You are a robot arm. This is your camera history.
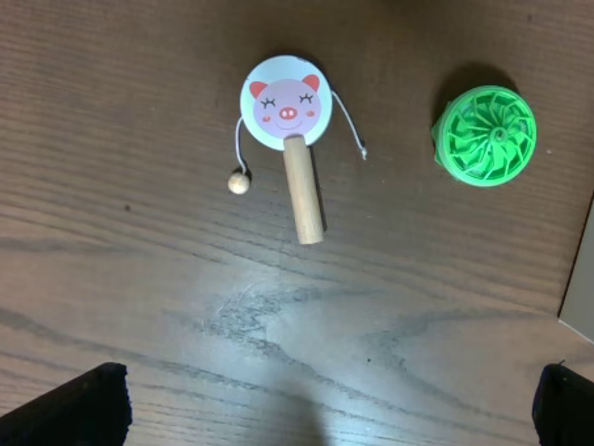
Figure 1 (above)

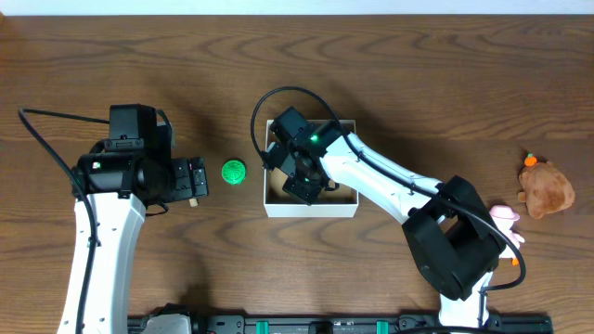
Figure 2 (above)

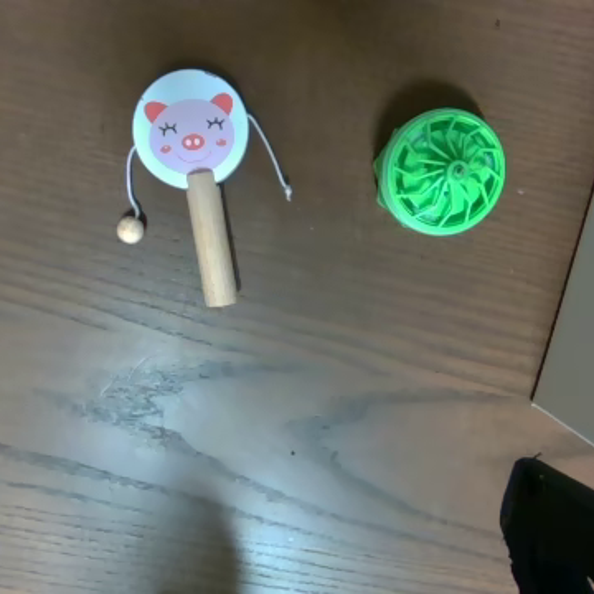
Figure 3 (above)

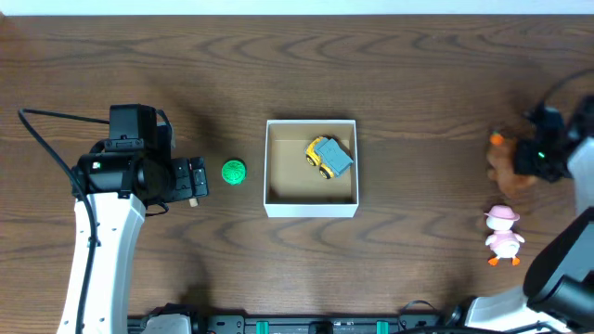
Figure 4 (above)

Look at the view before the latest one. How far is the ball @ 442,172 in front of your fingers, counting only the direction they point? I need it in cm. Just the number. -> 14.7
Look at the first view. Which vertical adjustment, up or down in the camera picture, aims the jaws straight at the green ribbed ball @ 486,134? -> up
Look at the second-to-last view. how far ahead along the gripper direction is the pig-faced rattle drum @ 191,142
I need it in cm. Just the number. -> 16.5
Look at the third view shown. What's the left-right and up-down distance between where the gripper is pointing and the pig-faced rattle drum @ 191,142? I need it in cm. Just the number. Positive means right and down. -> [-2.0, -3.1]
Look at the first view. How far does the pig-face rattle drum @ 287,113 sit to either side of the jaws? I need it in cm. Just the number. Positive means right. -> -2.0
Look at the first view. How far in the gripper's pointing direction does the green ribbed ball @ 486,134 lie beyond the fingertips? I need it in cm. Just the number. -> 14.7
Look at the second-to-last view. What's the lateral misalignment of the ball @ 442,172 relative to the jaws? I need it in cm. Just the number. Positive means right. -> +8.3
